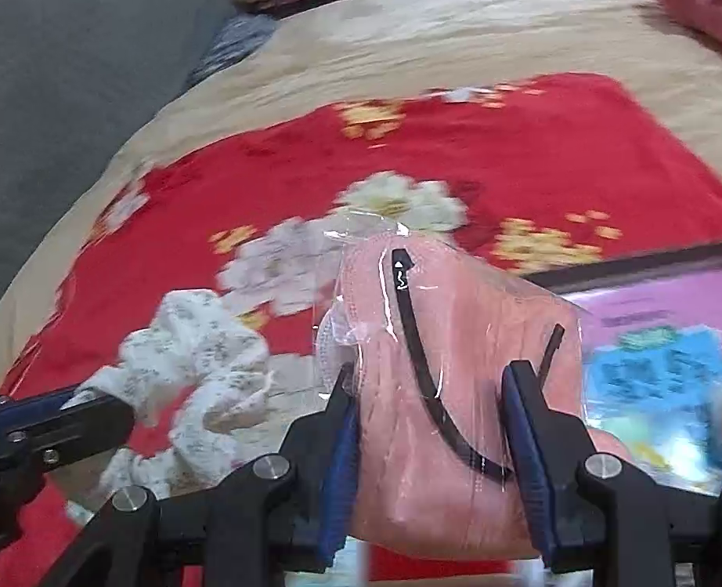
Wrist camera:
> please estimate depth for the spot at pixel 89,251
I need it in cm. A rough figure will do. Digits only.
70
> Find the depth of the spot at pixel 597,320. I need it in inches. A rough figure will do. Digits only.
14
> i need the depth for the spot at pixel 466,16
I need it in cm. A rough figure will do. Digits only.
110
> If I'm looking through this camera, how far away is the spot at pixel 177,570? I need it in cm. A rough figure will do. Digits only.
7
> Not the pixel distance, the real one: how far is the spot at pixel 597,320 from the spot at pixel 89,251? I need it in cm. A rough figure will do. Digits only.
73
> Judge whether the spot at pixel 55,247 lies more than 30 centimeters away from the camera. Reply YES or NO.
YES
